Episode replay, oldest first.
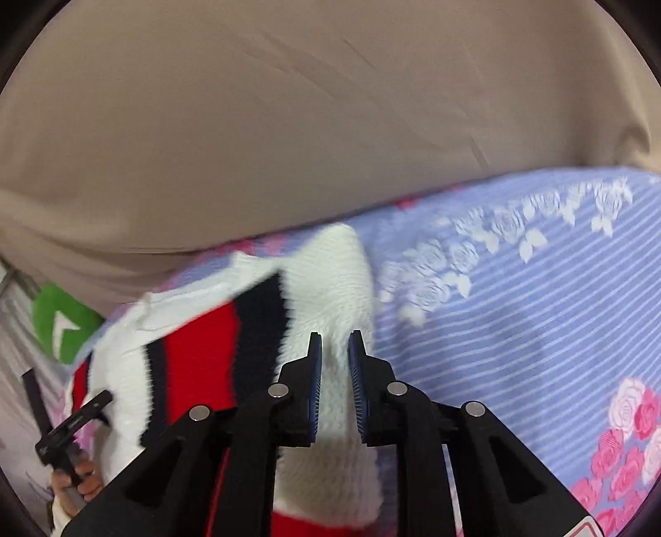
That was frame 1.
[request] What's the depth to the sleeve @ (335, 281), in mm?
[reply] roughly 158 mm
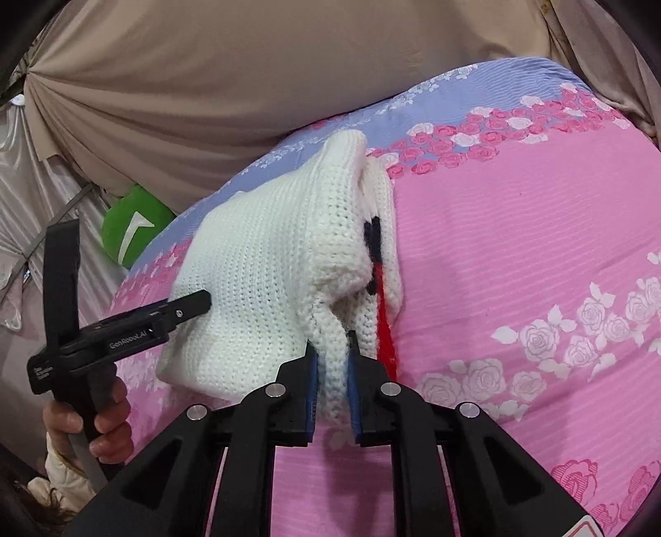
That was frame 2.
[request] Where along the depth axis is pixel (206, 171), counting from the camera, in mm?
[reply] roughly 656 mm
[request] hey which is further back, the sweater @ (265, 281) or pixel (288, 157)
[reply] pixel (288, 157)
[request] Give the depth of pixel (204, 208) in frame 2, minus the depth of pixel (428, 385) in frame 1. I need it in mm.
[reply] 445 mm
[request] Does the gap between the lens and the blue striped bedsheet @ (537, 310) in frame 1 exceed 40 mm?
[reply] yes
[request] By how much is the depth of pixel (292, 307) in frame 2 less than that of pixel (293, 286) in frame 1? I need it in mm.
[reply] 34 mm
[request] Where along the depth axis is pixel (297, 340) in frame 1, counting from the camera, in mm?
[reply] roughly 147 mm
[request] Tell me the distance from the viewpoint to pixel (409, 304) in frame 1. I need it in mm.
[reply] roughly 131 mm
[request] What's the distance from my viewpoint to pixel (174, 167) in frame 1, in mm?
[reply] roughly 169 mm
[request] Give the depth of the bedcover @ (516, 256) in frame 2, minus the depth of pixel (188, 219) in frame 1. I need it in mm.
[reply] -96 mm
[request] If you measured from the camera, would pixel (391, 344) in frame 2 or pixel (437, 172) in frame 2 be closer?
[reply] pixel (391, 344) in frame 2
